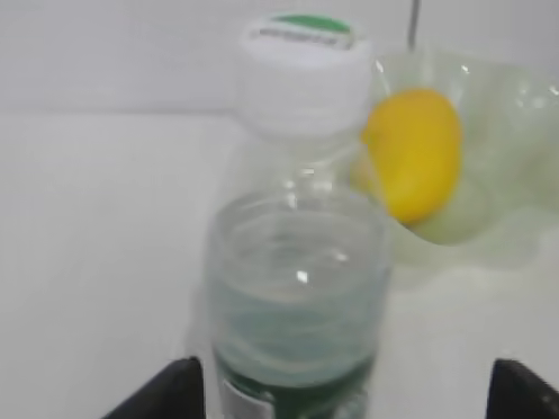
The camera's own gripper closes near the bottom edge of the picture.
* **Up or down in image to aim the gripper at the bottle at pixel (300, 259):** Up.
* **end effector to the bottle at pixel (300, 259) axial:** 0.038 m.
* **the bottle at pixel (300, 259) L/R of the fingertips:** Left.
